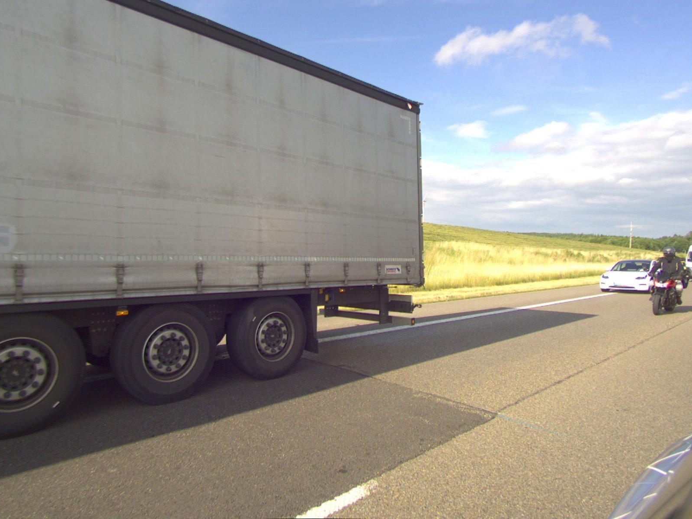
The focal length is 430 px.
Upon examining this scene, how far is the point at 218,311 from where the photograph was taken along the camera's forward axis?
5053 mm

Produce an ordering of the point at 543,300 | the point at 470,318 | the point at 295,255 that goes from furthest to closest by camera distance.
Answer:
the point at 543,300 → the point at 470,318 → the point at 295,255

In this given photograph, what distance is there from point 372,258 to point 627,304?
11.6 m

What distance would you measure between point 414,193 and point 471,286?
16356 millimetres

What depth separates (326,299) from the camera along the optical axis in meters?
6.34

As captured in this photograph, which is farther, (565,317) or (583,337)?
(565,317)

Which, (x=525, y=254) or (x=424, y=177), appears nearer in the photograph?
(x=424, y=177)

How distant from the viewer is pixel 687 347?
7436 millimetres

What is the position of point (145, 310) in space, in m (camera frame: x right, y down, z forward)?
(-2.00, 0.49, 4.16)

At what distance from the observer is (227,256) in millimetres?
4652

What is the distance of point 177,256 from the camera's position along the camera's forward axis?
423 centimetres

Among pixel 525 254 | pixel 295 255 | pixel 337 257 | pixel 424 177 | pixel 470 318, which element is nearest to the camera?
pixel 295 255

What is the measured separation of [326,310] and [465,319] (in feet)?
12.0

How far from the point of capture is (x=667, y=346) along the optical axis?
752cm

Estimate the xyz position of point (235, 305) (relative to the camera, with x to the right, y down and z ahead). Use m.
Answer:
(-1.36, 0.55, 5.21)

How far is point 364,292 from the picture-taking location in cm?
703

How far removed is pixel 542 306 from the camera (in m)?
13.3

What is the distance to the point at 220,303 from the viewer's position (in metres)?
5.06

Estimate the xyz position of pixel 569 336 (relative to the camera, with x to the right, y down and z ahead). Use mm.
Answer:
(4114, 1373, 8252)

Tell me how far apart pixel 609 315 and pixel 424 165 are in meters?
7.26

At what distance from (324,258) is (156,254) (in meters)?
2.21

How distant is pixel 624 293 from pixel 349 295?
652 inches

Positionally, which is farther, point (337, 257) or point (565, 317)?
point (565, 317)
